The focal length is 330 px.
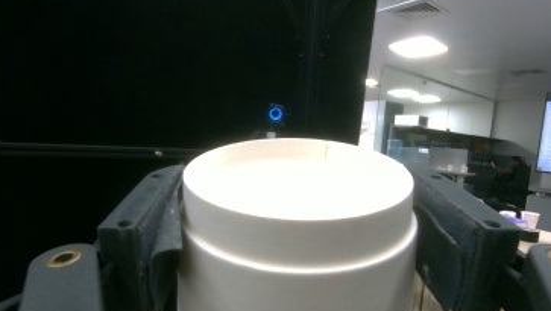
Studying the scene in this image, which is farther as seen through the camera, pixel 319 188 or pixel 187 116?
pixel 187 116

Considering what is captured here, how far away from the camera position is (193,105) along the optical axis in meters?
1.272

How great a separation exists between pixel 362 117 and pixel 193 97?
72.7 cm

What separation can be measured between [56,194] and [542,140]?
4.539 m

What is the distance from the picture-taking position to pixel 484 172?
15.528 feet

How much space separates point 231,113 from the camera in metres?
1.377

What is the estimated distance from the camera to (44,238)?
3.353 ft

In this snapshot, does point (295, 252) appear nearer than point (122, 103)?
Yes

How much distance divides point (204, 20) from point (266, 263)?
1.312 metres

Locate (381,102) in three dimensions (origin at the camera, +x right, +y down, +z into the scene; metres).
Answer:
(1.590, -0.797, 5.049)

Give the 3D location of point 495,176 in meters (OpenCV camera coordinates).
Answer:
(3.015, 0.294, 4.623)

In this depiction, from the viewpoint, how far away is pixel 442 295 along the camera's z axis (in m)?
0.080

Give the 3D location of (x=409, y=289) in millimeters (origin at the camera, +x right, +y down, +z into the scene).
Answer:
(32, 32, 80)

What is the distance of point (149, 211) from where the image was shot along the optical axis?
7.2 cm

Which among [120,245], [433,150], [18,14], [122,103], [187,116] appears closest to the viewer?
[120,245]

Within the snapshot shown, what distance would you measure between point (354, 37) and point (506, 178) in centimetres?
419.1

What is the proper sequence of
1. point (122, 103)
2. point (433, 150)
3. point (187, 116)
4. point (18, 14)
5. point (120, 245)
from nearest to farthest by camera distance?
1. point (120, 245)
2. point (18, 14)
3. point (122, 103)
4. point (187, 116)
5. point (433, 150)

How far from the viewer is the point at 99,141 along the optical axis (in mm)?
1087

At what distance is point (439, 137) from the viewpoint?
5.057 metres

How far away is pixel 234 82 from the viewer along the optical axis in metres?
1.361

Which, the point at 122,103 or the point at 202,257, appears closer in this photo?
the point at 202,257

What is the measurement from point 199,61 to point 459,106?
505.6 centimetres

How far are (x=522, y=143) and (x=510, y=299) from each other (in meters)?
5.550
